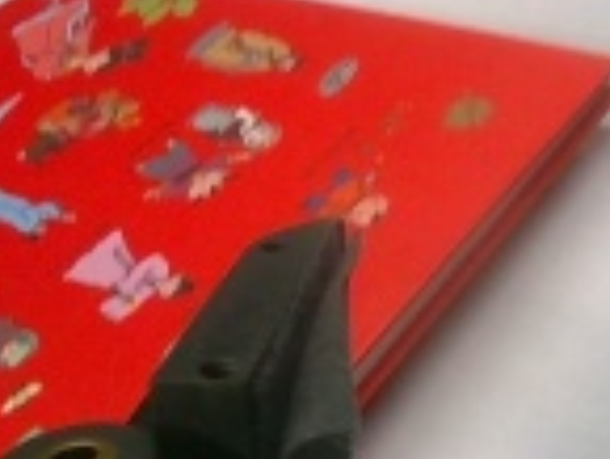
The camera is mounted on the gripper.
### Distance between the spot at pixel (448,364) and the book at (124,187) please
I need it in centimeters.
10.6 cm

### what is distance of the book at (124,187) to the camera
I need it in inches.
10.1 in

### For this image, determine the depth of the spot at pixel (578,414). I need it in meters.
0.175 m

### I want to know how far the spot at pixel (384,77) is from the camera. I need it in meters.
0.251 m

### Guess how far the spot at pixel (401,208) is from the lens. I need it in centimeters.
21.2 cm

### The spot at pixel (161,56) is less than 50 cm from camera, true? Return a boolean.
True

